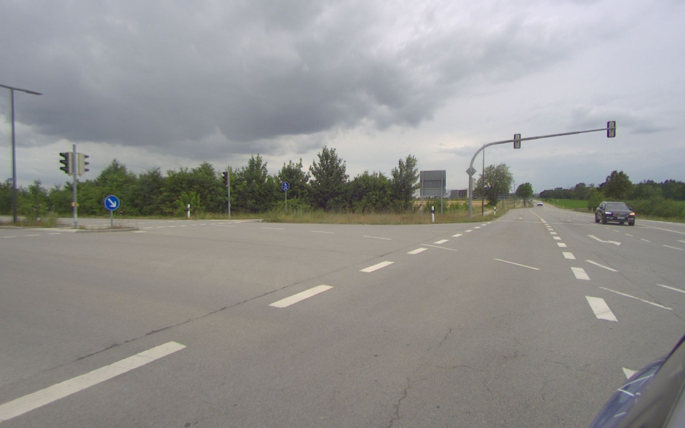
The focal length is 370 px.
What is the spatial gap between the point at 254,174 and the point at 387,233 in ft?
67.6

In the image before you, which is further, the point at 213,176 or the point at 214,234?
the point at 213,176

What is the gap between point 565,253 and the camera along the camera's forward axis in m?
10.7

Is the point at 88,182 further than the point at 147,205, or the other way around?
the point at 88,182

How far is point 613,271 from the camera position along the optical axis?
812 cm

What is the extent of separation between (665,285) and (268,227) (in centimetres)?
1411

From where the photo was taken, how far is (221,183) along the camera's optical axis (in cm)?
3102

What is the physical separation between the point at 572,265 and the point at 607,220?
83.2 feet

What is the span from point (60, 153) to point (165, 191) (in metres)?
14.8

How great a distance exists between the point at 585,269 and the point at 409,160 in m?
29.4

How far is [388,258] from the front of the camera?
9087mm

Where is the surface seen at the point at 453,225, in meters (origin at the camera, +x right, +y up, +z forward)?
(6.38, -0.62, 21.46)

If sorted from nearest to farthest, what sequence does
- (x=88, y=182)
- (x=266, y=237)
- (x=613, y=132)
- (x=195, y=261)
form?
(x=195, y=261), (x=266, y=237), (x=613, y=132), (x=88, y=182)

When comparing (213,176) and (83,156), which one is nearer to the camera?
(83,156)

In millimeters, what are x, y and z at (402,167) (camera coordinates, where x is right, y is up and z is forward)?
(6026, 4505, 37361)

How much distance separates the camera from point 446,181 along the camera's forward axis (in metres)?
29.6

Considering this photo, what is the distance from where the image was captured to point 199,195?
96.6 ft

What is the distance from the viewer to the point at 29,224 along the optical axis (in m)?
17.6

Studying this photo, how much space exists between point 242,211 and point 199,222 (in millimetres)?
9799

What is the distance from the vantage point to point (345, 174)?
3711 centimetres

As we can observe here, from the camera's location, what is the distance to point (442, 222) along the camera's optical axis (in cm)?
2412

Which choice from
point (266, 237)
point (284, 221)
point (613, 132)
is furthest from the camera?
point (613, 132)

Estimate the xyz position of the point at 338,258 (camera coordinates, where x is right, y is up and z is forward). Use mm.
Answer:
(-100, -1018, 8868)
